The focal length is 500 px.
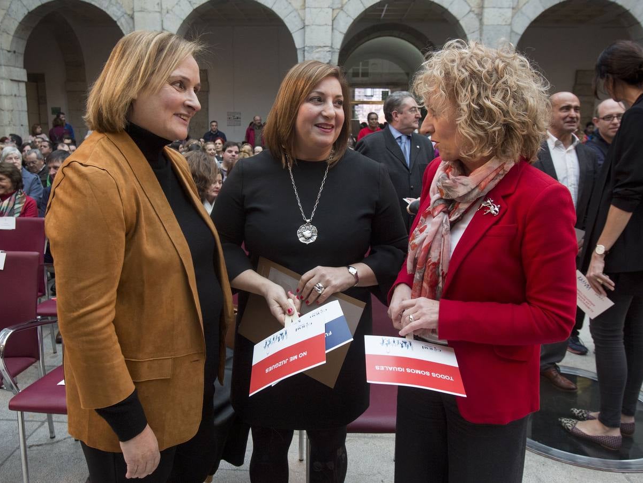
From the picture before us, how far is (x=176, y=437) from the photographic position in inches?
52.8

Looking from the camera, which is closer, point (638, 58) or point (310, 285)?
point (310, 285)

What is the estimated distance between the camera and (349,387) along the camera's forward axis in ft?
5.36

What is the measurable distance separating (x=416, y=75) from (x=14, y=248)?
3.40 m

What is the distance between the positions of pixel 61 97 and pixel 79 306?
1687 cm

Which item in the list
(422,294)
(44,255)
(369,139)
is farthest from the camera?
(369,139)

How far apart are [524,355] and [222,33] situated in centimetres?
1577

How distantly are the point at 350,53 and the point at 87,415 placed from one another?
16.1m

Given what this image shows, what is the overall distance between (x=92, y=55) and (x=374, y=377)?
1688cm

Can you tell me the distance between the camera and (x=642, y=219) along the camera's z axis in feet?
7.25

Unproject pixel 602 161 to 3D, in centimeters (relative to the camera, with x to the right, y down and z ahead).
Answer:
(201, -57, 354)

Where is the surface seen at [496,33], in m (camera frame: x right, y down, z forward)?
(3.69, -4.39, 10.44)

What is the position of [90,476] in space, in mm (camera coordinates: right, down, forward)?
(-610, 619, 1325)

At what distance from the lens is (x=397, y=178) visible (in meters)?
4.45

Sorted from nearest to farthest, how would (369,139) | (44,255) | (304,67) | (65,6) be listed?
1. (304,67)
2. (44,255)
3. (369,139)
4. (65,6)

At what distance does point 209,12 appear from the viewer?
14113 mm

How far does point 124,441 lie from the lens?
119 cm

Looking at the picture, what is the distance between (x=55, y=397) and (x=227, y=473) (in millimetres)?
861

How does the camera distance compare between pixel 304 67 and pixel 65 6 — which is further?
pixel 65 6

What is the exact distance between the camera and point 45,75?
50.4ft

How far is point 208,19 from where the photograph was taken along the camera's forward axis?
14.7 meters

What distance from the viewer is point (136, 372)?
49.0 inches

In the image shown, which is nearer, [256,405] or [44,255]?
[256,405]
